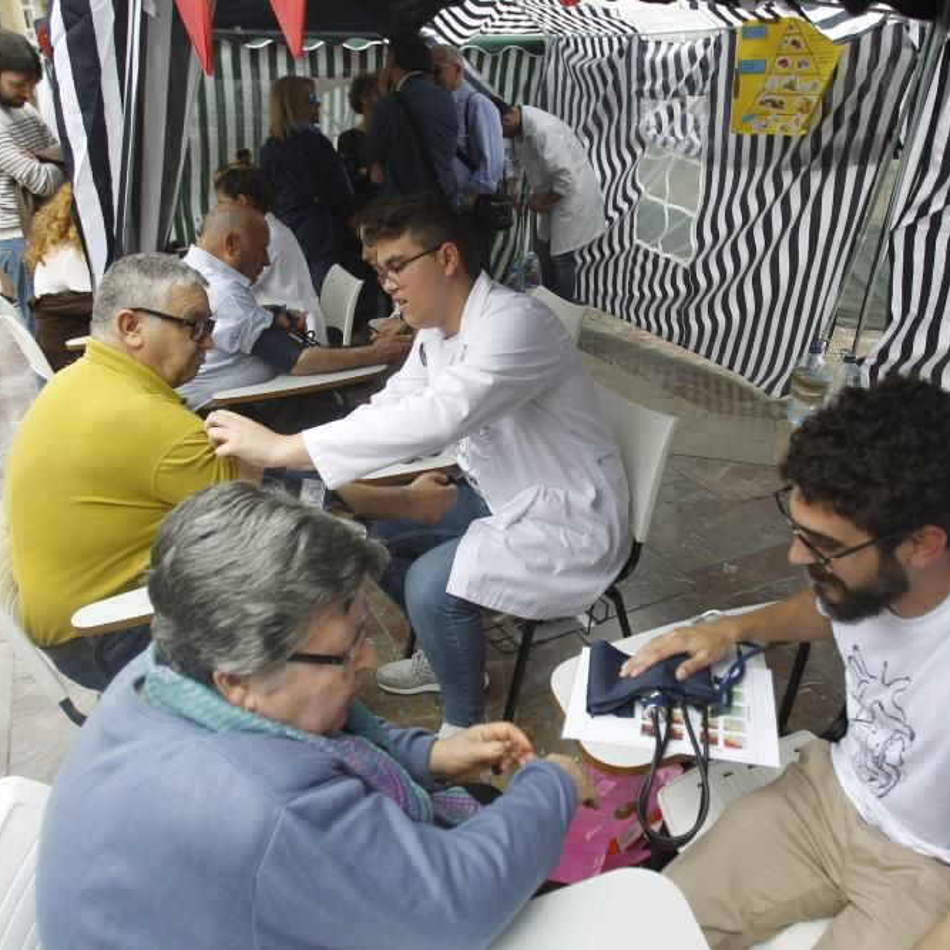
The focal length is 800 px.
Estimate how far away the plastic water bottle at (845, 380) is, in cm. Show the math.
Opposite edges: (844, 352), (830, 402)
Real span ≈ 29.0 cm
Apparent span = √((844 - 830)² + (402 - 352)²) = 52 px
Distance from the camera = focal length · real span / apparent span = 800 · 29.0 / 52 = 446.2 cm
